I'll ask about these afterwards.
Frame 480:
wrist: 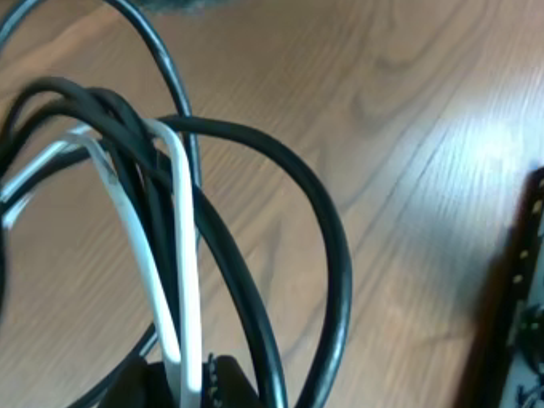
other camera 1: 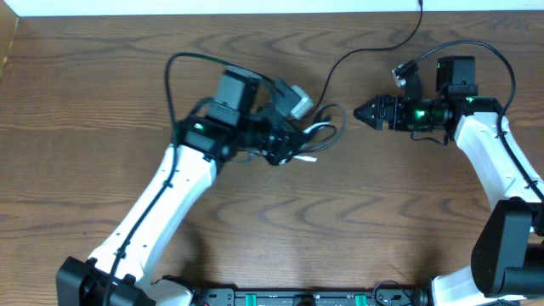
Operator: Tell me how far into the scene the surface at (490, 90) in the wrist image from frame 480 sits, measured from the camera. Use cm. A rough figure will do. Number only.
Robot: 59
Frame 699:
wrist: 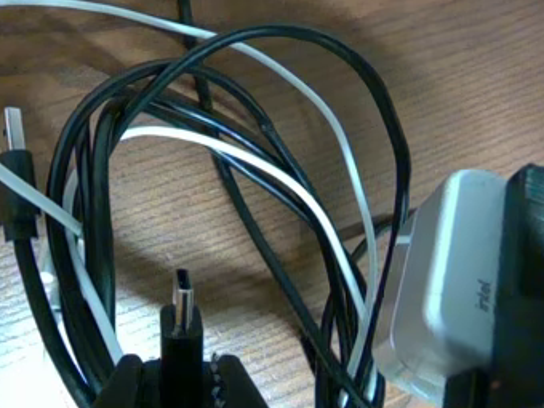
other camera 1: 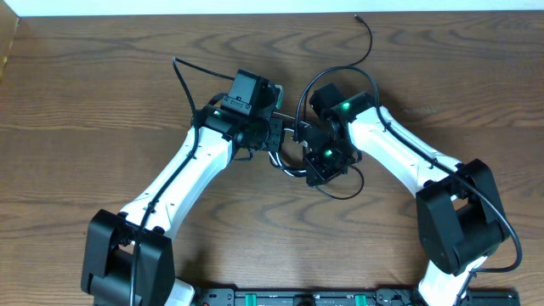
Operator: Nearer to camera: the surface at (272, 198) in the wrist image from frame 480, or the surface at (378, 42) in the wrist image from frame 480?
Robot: surface at (272, 198) in the wrist image from frame 480
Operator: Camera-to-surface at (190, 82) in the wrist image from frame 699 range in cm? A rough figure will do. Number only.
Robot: 21
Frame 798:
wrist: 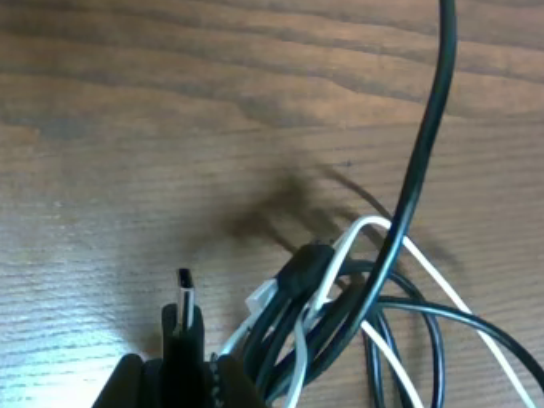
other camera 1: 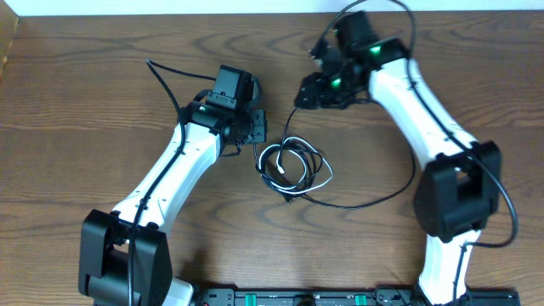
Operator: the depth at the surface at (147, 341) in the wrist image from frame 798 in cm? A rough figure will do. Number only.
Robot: 21
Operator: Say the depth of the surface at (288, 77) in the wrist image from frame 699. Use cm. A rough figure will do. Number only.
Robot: 23
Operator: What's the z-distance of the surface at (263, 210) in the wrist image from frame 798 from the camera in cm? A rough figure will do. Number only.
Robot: 22
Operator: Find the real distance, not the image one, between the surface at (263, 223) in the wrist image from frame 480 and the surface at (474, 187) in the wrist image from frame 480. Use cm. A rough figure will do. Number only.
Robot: 24
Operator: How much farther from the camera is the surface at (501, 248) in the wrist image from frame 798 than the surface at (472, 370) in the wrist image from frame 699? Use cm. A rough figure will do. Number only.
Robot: 14
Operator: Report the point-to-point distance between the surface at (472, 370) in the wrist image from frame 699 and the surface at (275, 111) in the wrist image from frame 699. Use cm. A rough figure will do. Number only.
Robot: 13
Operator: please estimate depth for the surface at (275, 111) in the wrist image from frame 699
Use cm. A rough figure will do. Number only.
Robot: 23
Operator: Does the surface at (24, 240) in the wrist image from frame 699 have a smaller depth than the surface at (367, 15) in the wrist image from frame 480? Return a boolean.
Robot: True
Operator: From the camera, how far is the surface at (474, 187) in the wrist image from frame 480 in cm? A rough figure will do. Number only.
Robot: 52
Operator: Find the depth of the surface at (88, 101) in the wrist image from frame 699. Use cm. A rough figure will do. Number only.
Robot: 18
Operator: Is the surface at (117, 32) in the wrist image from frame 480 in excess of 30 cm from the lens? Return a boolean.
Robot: True
